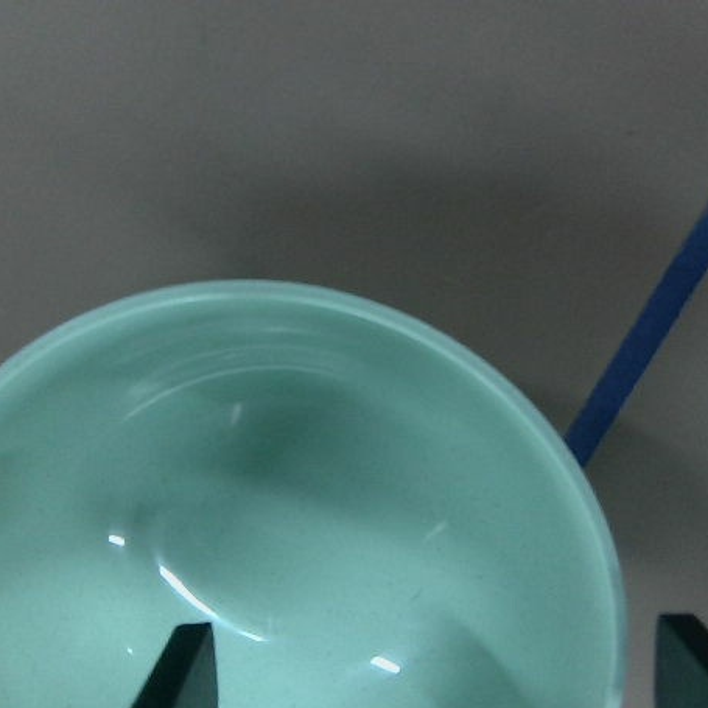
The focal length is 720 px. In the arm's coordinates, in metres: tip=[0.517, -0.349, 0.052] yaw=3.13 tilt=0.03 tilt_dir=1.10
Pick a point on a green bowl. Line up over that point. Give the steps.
Green bowl: pixel (279, 462)
Where the gripper would land: (422, 570)
Gap right in the image ≈ -0.038 m
Gap up in the image ≈ 0.030 m
Image right, in the arm's axes = (cos(yaw), sin(yaw)) = (cos(3.13), sin(3.13)) = (-1.000, 0.012)
Image up, in the arm's axes = (-sin(yaw), cos(yaw)) = (-0.012, -1.000)
Move = gap right * image right + gap up * image up = -0.038 * (-1.000, 0.012) + 0.030 * (-0.012, -1.000) = (0.038, -0.030) m
Goal = tip + move = (0.517, -0.349) + (0.038, -0.030) = (0.555, -0.379) m
Distance to move = sqrt(0.038^2 + (-0.030)^2) = 0.048 m
Already lined up (within 0.02 m)? 0.048 >= 0.02, so no
